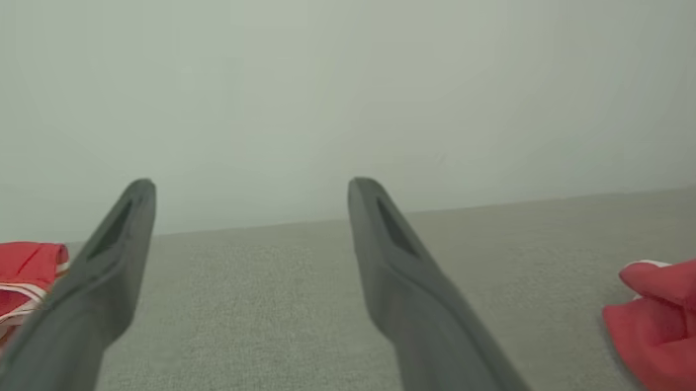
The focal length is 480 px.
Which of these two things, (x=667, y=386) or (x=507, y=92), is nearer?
(x=667, y=386)

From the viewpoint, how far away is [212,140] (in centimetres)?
60.2

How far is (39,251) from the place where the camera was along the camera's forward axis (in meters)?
0.318

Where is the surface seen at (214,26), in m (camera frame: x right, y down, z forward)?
(-0.158, -0.204, 0.552)

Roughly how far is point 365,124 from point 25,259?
0.442 m

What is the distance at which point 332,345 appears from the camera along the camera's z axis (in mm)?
327

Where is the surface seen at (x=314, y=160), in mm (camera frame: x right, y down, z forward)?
(-45, -47, 647)

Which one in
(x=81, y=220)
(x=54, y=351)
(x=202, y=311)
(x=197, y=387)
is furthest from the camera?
(x=81, y=220)

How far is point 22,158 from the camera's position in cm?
55.0

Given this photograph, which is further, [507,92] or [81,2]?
[507,92]

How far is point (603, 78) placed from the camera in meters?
0.700

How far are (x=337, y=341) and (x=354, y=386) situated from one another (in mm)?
39

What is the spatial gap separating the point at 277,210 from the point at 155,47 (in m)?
0.266

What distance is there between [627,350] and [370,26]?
1.406 feet

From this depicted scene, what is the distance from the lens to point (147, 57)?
0.546 meters

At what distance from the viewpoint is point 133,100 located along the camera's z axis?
55.9 centimetres

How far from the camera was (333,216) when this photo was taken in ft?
2.238

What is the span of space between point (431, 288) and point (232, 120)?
54.9cm

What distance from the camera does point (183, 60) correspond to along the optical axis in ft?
1.829

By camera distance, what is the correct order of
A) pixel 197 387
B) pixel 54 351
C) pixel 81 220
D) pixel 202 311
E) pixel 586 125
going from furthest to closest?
pixel 586 125, pixel 81 220, pixel 202 311, pixel 197 387, pixel 54 351

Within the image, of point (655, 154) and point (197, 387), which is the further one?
point (655, 154)

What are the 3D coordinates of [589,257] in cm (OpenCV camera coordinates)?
(19.5, 5.1, 44.4)

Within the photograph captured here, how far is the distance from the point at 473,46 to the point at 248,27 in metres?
0.282
